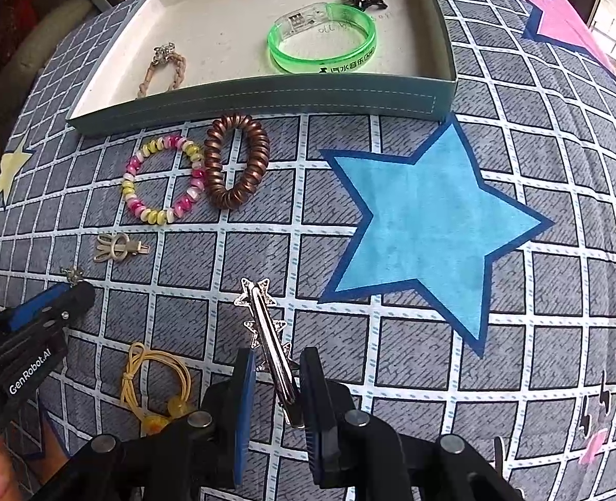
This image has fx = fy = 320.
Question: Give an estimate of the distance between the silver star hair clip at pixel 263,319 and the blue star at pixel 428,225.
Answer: Roughly 9.6 cm

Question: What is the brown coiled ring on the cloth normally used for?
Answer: Tying up hair.

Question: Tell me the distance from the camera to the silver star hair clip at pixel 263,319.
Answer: Roughly 12.2 cm

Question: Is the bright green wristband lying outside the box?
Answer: No, the bright green wristband is inside the box.

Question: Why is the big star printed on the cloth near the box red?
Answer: The big star near the box isn't red; it is light blue with a darker blue border.

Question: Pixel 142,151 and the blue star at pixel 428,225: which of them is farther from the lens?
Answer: Pixel 142,151

